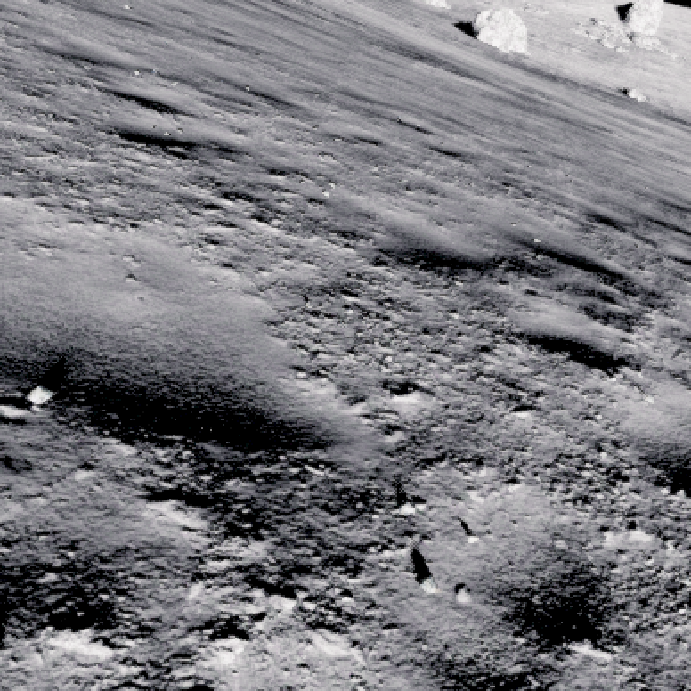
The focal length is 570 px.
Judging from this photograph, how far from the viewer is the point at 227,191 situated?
155 inches

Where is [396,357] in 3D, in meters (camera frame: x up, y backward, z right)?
(-0.07, -2.66, 0.24)

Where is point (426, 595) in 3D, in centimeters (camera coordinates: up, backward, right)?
(-71, -152, 23)

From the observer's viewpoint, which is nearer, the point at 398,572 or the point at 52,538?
the point at 52,538

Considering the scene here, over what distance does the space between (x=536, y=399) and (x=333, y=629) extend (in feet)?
5.53

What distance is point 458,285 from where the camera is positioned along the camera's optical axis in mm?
3666

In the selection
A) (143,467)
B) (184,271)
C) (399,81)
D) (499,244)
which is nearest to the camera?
(143,467)

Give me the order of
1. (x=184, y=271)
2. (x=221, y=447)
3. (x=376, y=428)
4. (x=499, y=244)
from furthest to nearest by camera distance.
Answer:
1. (x=499, y=244)
2. (x=184, y=271)
3. (x=376, y=428)
4. (x=221, y=447)

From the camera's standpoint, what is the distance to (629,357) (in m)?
3.46

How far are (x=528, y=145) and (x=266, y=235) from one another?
27.5ft

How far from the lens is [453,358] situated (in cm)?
280

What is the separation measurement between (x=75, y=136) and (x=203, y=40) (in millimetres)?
5704

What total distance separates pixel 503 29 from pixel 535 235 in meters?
39.4

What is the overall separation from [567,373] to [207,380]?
192 centimetres

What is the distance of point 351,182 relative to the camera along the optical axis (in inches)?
196

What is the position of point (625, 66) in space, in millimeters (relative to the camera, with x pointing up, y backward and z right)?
(22899, -49674, 23670)

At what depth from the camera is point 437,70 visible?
1731 centimetres

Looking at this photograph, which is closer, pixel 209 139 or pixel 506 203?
pixel 209 139

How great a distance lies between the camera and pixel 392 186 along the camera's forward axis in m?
5.28

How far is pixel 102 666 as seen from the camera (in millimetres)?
1166

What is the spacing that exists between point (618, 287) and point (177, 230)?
3486 millimetres

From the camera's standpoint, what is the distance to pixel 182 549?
147 centimetres

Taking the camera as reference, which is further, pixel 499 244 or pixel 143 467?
pixel 499 244
